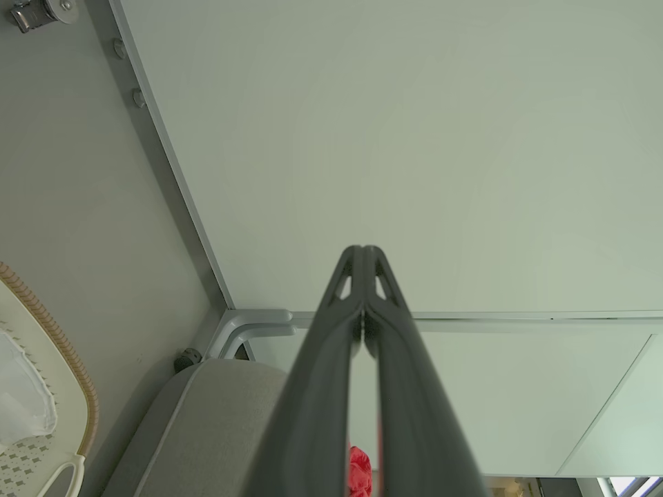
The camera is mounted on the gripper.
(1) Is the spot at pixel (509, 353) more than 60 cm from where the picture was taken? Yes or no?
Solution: yes
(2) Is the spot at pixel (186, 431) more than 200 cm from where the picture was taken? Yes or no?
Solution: no
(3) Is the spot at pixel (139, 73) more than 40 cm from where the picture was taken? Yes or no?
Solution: yes
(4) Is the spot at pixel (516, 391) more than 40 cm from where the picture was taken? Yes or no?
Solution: yes
